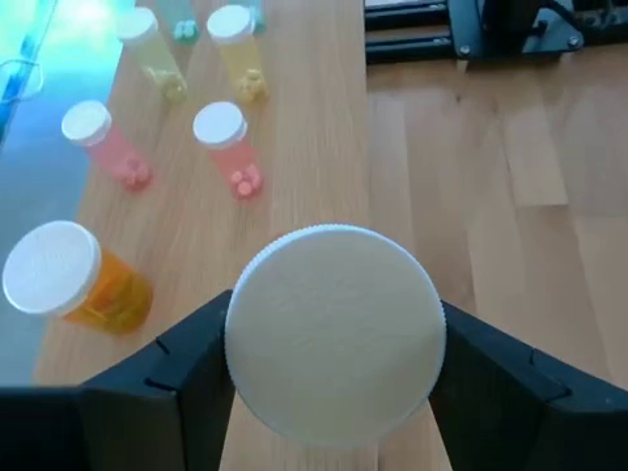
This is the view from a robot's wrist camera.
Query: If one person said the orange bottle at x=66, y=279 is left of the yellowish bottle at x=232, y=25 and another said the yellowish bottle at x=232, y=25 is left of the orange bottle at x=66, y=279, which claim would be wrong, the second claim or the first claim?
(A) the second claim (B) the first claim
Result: A
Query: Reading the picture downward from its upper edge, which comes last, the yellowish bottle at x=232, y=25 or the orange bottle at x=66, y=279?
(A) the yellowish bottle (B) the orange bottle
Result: B
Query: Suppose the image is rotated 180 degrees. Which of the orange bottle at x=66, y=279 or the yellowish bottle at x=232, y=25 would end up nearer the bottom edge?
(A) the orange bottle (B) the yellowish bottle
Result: B
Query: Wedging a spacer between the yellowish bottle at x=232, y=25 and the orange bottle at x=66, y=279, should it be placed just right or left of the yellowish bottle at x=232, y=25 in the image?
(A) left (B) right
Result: A
